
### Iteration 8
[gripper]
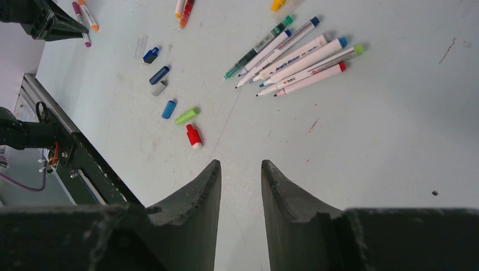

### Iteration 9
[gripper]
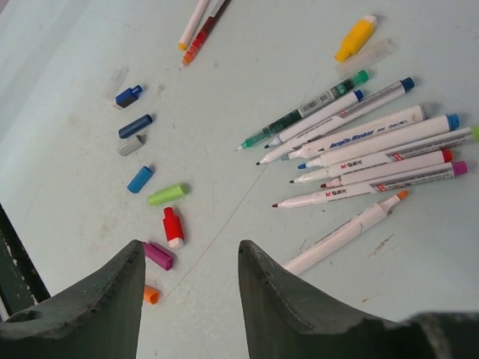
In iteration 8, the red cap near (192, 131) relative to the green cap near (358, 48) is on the left.
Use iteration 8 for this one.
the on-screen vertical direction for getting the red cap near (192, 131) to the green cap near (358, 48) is up
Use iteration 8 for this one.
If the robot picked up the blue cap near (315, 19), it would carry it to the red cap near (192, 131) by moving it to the left in the frame.
